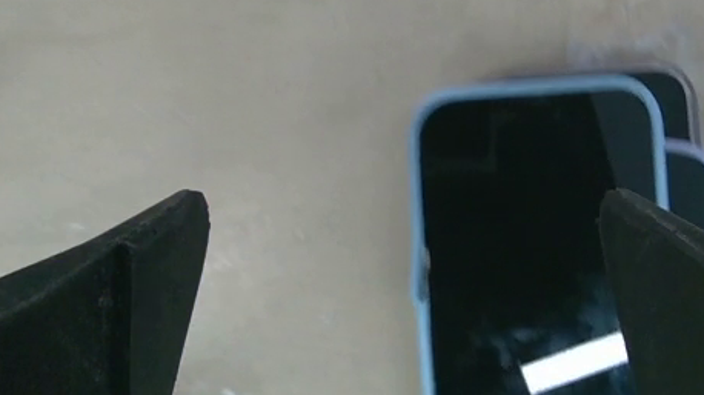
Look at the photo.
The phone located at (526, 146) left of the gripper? No.
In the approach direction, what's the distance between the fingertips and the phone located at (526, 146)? 5 cm.
